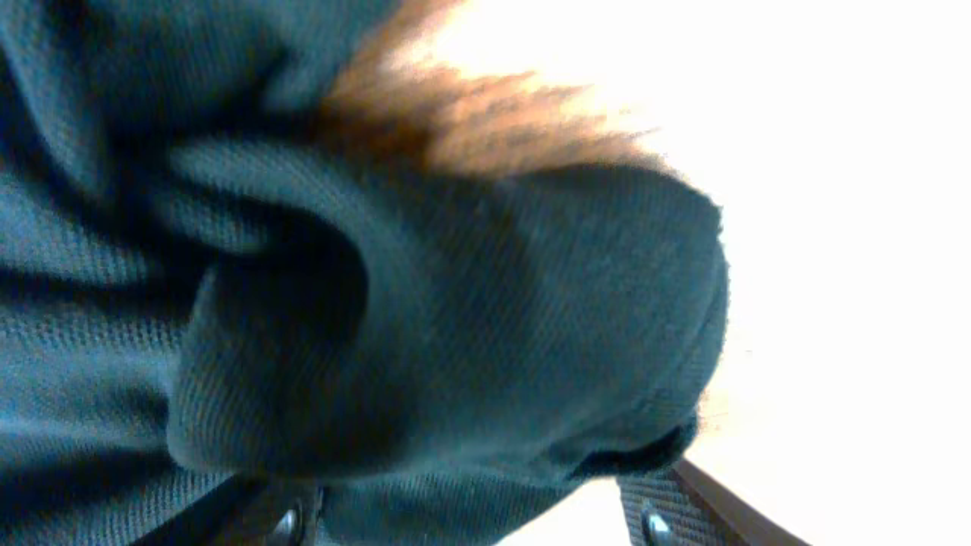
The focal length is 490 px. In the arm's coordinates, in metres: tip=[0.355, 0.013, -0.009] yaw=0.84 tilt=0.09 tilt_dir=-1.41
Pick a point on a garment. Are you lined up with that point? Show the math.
Garment: at (422, 340)
Spot straight below the gripper: (479, 451)
Error right in the image ≈ -0.007 m
Error up in the image ≈ 0.034 m
Image right, in the arm's axes = (cos(yaw), sin(yaw)) = (cos(0.84), sin(0.84)) = (0.667, 0.745)
Image up, in the arm's axes = (-sin(yaw), cos(yaw)) = (-0.745, 0.667)
Move = error right * image right + error up * image up = -0.007 * (0.667, 0.745) + 0.034 * (-0.745, 0.667) = (-0.030, 0.017) m
New position = tip + move = (0.355, 0.013) + (-0.030, 0.017) = (0.325, 0.030) m
Distance to move = sqrt((-0.030)^2 + 0.017^2) = 0.034 m
Lined up (within 0.02 m)? 0.034 >= 0.02, so no
